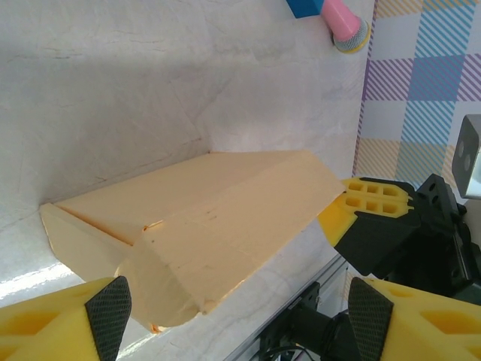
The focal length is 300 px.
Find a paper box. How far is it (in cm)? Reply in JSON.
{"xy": [188, 229], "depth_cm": 12.6}
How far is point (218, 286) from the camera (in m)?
0.105
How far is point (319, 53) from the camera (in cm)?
43.3
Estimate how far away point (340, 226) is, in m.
0.205
